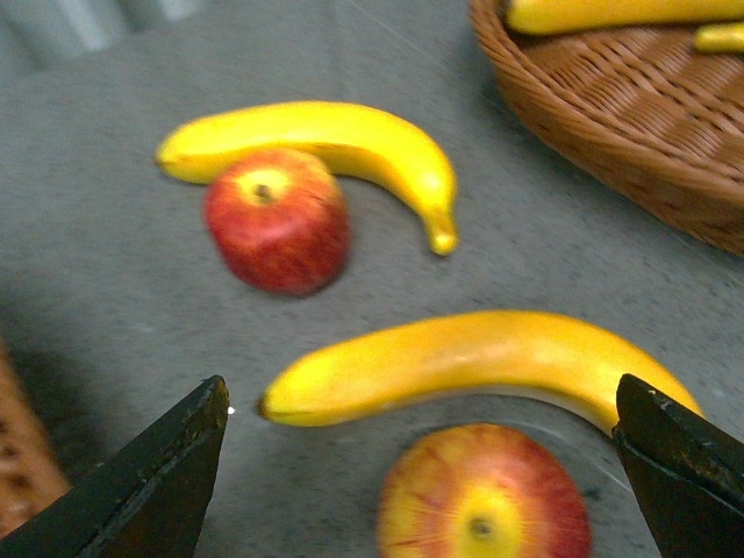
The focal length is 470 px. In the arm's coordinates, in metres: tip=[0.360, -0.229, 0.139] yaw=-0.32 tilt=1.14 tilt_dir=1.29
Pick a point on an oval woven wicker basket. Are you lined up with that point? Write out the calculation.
Oval woven wicker basket: at (644, 111)
Going straight down, the gripper lands at: (409, 459)
Error right in the picture ≈ 0.162 m
Error up in the picture ≈ 0.226 m
Picture right, in the arm's axes = (cos(yaw), sin(yaw)) = (cos(-0.32), sin(-0.32)) = (0.949, -0.315)
Picture up, in the arm's axes = (-sin(yaw), cos(yaw)) = (0.315, 0.949)
Move = error right × picture right + error up × picture up = 0.162 × (0.949, -0.315) + 0.226 × (0.315, 0.949) = (0.225, 0.163) m
New position = tip + move = (0.360, -0.229) + (0.225, 0.163) = (0.585, -0.066) m
Length of the move = √(0.225² + 0.163²) = 0.278 m
Lined up (within 0.02 m)? 0.278 ≥ 0.02, so no
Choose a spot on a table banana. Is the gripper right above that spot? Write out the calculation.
Table banana: at (528, 16)
Going straight down, the gripper lands at: (409, 459)
Error right in the picture ≈ 0.092 m
Error up in the picture ≈ 0.291 m
Picture right, in the arm's axes = (cos(yaw), sin(yaw)) = (cos(-0.32), sin(-0.32)) = (0.949, -0.315)
Picture up, in the arm's axes = (-sin(yaw), cos(yaw)) = (0.315, 0.949)
Move = error right × picture right + error up × picture up = 0.092 × (0.949, -0.315) + 0.291 × (0.315, 0.949) = (0.179, 0.247) m
New position = tip + move = (0.360, -0.229) + (0.179, 0.247) = (0.539, 0.018) m
Length of the move = √(0.179² + 0.247²) = 0.305 m
Lined up (within 0.02 m)? 0.305 ≥ 0.02, so no
